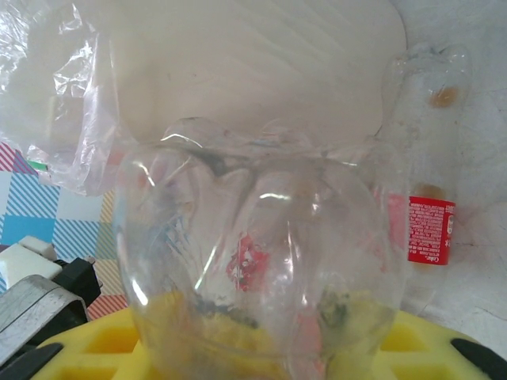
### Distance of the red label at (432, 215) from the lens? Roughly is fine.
The red label at (432, 215) sits 8 in from the camera.

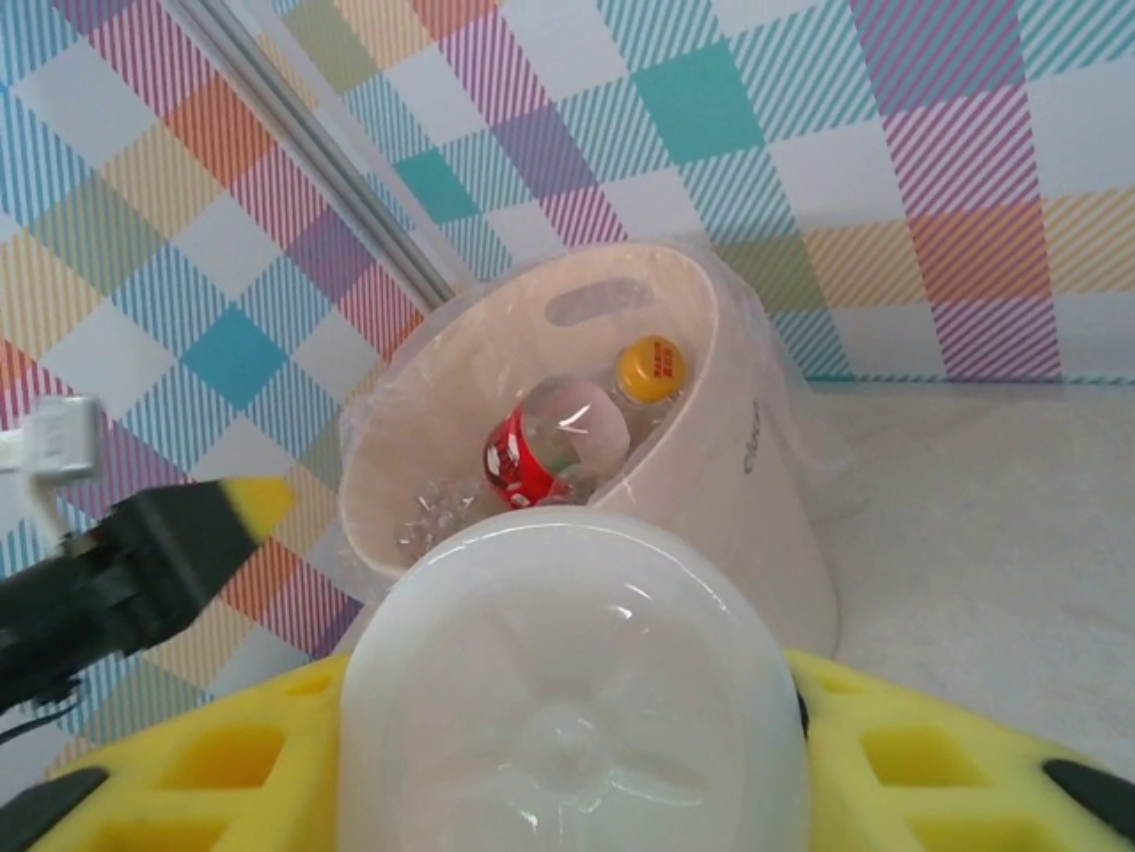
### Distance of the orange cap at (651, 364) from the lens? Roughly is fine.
The orange cap at (651, 364) sits 13 in from the camera.

